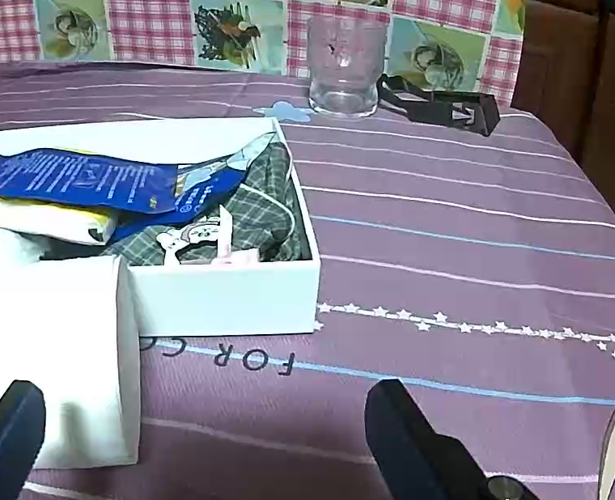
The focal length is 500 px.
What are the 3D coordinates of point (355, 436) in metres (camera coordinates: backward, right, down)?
(-0.183, 0.021, 0.071)

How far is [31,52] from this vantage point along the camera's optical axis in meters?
0.623

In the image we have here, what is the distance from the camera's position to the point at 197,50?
1.991 feet

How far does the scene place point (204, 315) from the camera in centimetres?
21.1

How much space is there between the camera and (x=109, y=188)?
238 millimetres

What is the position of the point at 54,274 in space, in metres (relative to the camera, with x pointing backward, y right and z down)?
(-0.153, -0.085, 0.008)

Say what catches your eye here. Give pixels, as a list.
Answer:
- glass (343, 68)

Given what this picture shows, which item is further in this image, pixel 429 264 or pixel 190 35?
pixel 190 35

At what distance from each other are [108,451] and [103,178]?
0.513 feet

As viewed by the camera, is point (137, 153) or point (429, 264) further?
point (137, 153)

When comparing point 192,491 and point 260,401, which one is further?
point 260,401

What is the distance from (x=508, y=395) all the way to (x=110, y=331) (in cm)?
16.9

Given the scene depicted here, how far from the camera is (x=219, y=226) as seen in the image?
211 millimetres

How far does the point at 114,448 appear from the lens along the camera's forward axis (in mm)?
139

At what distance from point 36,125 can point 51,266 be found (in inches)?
15.00

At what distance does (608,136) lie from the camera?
569mm

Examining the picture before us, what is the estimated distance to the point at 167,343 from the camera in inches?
8.44

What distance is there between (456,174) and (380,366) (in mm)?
229
